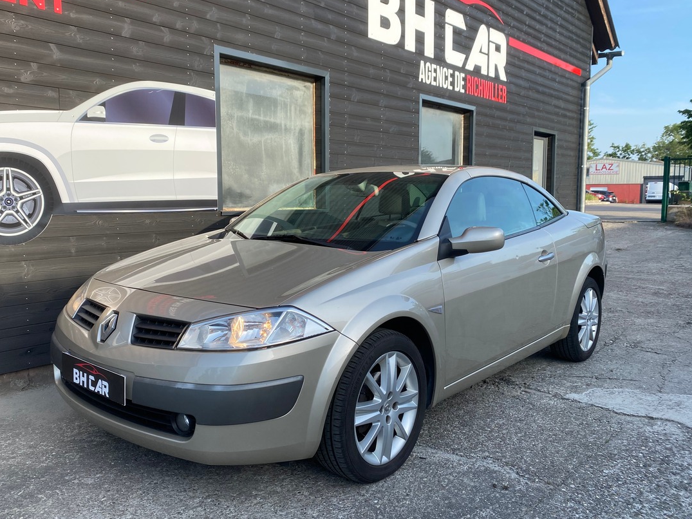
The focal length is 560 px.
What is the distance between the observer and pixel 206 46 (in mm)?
5418

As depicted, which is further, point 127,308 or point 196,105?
point 196,105

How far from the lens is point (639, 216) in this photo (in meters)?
20.8

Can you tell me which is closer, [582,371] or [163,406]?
[163,406]

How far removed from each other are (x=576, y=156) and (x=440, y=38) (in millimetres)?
6653

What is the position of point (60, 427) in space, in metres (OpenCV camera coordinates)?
(-1.68, 0.99, 3.29)

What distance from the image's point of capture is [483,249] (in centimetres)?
300

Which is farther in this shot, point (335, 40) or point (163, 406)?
point (335, 40)

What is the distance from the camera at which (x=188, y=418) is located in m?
2.28

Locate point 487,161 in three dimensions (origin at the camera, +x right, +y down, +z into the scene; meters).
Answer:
(2.53, -1.74, 10.11)

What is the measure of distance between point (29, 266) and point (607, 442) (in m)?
4.11

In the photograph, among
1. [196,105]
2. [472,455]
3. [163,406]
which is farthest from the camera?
[196,105]

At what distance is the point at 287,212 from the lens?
368 cm

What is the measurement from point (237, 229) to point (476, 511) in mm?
2199

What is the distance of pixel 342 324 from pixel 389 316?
27cm

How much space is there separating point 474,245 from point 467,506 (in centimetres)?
126

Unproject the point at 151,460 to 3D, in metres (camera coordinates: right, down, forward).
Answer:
(-0.99, 1.02, 2.85)

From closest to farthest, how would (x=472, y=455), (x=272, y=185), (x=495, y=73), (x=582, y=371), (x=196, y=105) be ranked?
(x=472, y=455) < (x=582, y=371) < (x=196, y=105) < (x=272, y=185) < (x=495, y=73)

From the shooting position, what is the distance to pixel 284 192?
4059 millimetres

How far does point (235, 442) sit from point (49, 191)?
3.09 m

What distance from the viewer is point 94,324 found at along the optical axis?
2.59 meters

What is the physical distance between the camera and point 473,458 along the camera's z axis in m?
2.89

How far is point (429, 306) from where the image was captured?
2814 millimetres
